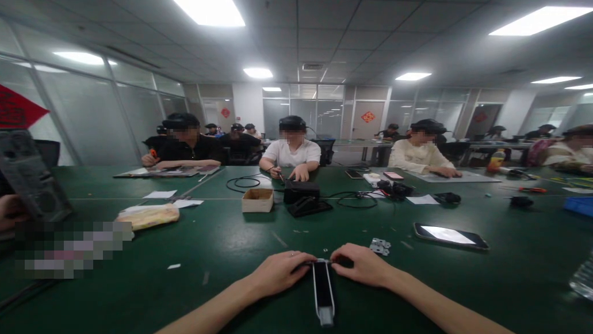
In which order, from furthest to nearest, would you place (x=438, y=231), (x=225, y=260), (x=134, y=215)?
(x=134, y=215), (x=438, y=231), (x=225, y=260)

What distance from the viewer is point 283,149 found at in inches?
54.62

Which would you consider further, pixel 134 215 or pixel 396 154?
pixel 396 154

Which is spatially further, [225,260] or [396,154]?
[396,154]

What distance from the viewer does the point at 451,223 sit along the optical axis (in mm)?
532

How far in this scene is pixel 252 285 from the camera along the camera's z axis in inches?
11.83

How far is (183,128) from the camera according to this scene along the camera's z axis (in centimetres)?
139.1

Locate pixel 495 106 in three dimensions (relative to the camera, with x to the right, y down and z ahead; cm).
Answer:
(759.1, -304.5, 657.9)

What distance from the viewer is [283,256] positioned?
1.173 ft

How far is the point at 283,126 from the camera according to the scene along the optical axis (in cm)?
118.3

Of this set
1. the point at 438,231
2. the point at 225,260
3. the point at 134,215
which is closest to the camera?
the point at 225,260

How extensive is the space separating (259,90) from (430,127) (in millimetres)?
5581

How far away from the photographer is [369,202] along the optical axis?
2.417ft

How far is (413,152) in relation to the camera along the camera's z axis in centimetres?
145.8

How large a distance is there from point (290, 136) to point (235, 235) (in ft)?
3.023

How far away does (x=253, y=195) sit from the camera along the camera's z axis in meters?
0.751

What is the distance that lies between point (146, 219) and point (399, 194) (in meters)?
0.921

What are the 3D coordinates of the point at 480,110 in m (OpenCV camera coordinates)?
(6.929, -2.846, 6.521)

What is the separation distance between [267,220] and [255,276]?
0.937ft

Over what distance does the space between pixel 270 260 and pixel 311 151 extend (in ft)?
3.471

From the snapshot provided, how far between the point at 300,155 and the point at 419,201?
2.690 ft

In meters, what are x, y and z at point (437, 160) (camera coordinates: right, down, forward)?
(1.181, -0.076, 1.458)
